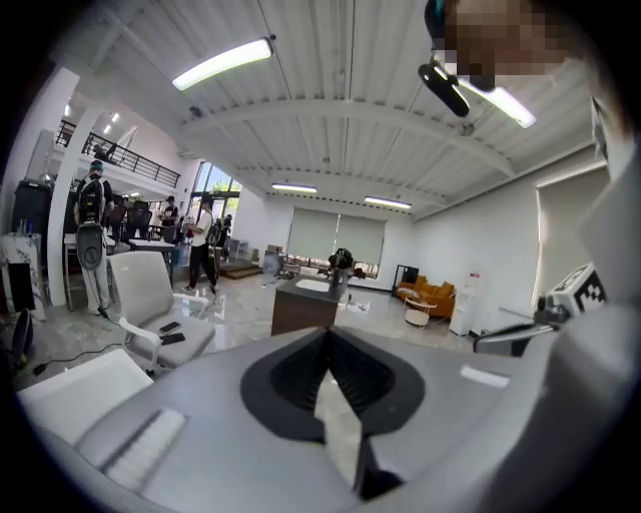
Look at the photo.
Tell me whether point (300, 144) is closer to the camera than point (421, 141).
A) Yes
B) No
B
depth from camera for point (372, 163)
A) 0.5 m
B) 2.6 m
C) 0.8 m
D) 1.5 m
B
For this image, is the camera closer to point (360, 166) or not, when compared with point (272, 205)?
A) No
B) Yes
B
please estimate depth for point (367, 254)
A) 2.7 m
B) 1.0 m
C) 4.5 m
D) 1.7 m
C
